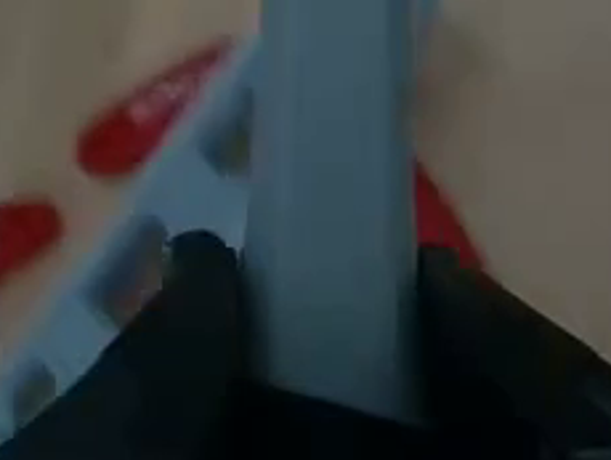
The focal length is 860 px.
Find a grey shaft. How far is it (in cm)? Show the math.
Position in the image: (330, 51)
Edge pixels: (258, 35), (412, 38)
Span in pixels = √((412 − 258)² + (38 − 35)²) = 154 px
Real span ≈ 1.8 cm
Depth = focal length × real span / span in pixels = 860 × 1.8 / 154 = 10.1 cm
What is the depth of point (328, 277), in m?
0.093
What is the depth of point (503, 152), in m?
0.226
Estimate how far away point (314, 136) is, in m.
0.097
